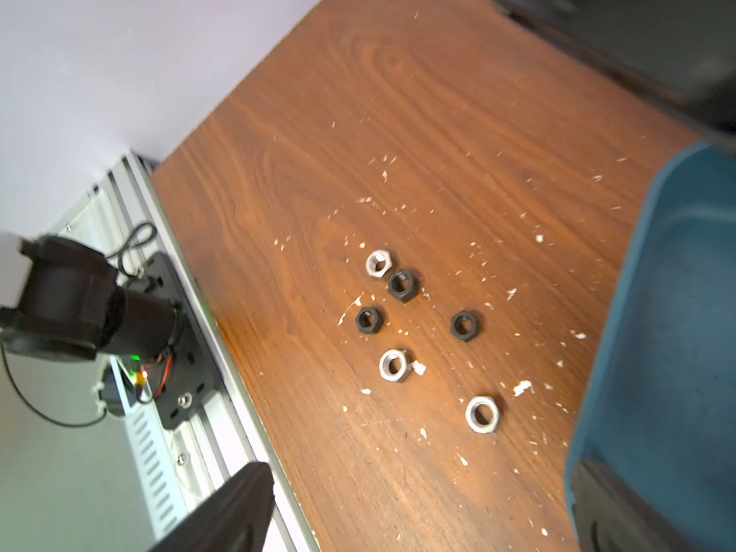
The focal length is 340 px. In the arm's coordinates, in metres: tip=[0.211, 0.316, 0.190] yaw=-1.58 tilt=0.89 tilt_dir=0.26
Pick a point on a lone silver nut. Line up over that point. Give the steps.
Lone silver nut: at (481, 414)
Where the gripper would land: (489, 457)
Error right in the picture ≈ -0.004 m
Error up in the picture ≈ 0.028 m
Picture right, in the arm's axes = (cos(yaw), sin(yaw)) = (cos(-1.58), sin(-1.58)) = (-0.009, -1.000)
Picture up, in the arm's axes = (-sin(yaw), cos(yaw)) = (1.000, -0.009)
Move = error right * picture right + error up * picture up = -0.004 * (-0.009, -1.000) + 0.028 * (1.000, -0.009) = (0.028, 0.004) m
Target = tip + move = (0.211, 0.316) + (0.028, 0.004) = (0.239, 0.320) m
Length of the move = sqrt(0.028^2 + 0.004^2) = 0.028 m
Lined up before moving (within 0.02 m)? 0.028 >= 0.02, so no
